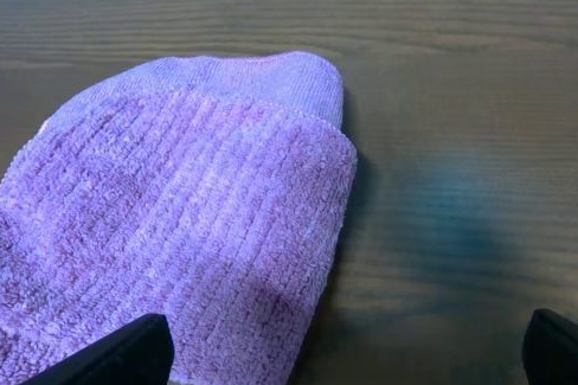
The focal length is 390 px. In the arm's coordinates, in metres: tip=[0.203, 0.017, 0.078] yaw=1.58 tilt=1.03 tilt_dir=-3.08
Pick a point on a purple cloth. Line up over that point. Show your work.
Purple cloth: pixel (165, 209)
Going straight down, the gripper lands at: (353, 377)
Error right in the image ≈ -0.076 m
Error up in the image ≈ 0.059 m
Image right, in the arm's axes = (cos(yaw), sin(yaw)) = (cos(1.58), sin(1.58)) = (-0.009, 1.000)
Image up, in the arm's axes = (-sin(yaw), cos(yaw)) = (-1.000, -0.009)
Move = error right * image right + error up * image up = -0.076 * (-0.009, 1.000) + 0.059 * (-1.000, -0.009) = (-0.058, -0.077) m
Goal = tip + move = (0.203, 0.017) + (-0.058, -0.077) = (0.145, -0.060) m
Length of the move = sqrt((-0.058)^2 + (-0.077)^2) = 0.096 m
Lined up to begin with (within 0.02 m)? 0.096 >= 0.02, so no
